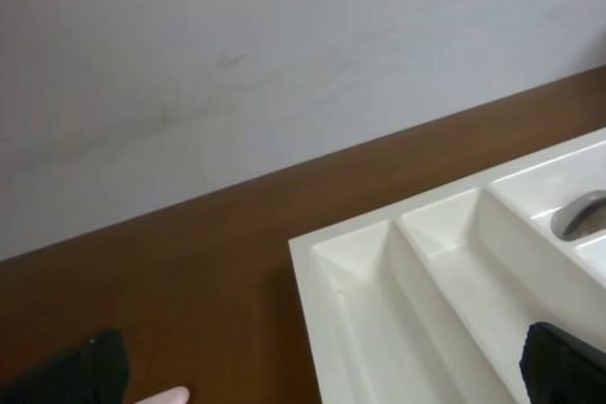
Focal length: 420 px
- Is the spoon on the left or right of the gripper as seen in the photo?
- right
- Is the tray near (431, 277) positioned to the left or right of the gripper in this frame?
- right
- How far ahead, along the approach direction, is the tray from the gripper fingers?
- roughly 0.17 m
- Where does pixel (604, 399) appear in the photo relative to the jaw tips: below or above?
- below
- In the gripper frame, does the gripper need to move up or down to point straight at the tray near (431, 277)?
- down
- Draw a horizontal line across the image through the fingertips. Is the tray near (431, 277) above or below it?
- above
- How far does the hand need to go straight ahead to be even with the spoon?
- roughly 0.24 m
